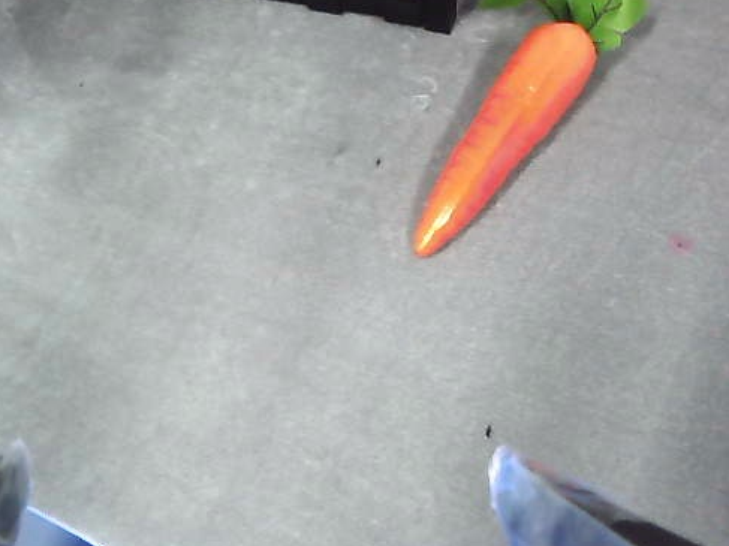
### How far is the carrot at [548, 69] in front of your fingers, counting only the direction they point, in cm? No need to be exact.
25 cm

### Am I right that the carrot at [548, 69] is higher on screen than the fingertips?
yes

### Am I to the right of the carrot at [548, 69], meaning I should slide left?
no

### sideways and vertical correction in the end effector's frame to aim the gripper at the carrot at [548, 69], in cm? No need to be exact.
14 cm to the right, then 7 cm up

